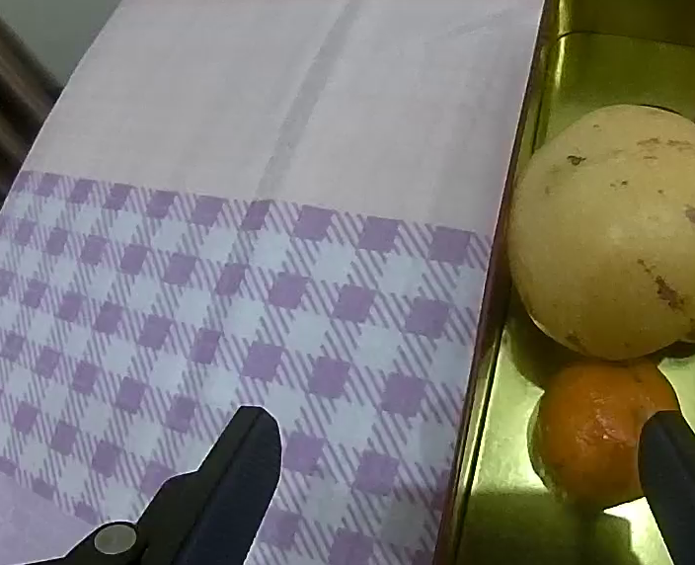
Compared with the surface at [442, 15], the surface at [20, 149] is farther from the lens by 70.0 cm.
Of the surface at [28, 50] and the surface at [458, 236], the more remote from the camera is the surface at [28, 50].
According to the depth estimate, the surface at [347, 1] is 26.2 cm from the camera.
